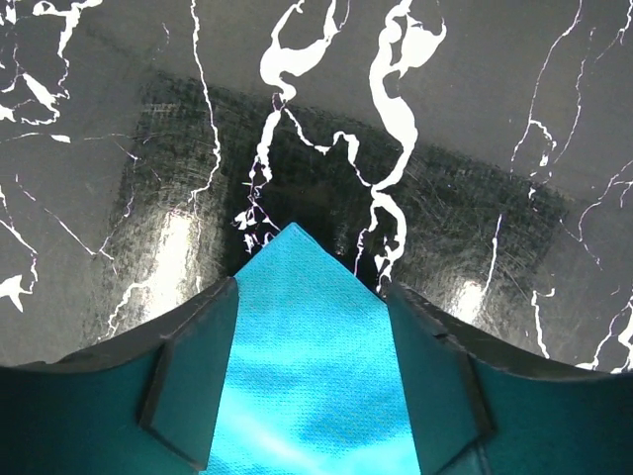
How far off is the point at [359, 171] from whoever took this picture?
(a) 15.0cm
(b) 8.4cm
a
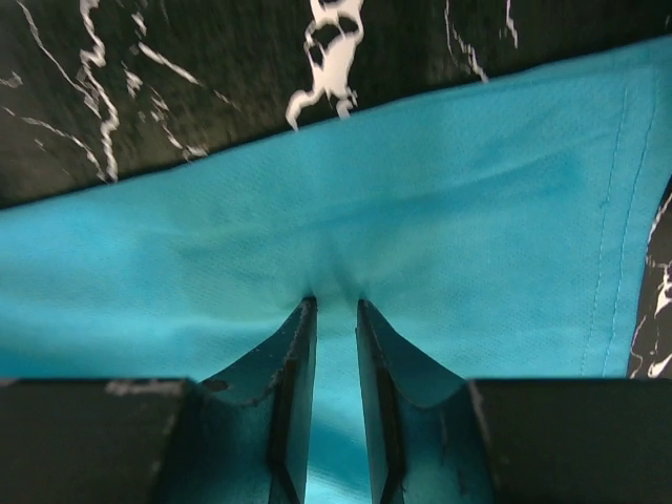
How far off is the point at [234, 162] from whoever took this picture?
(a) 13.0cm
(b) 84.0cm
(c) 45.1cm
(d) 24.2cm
a
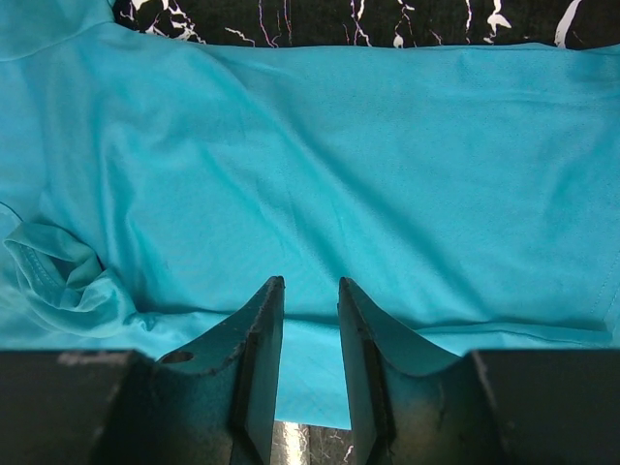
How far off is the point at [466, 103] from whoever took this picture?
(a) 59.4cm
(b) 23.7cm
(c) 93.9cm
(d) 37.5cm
b
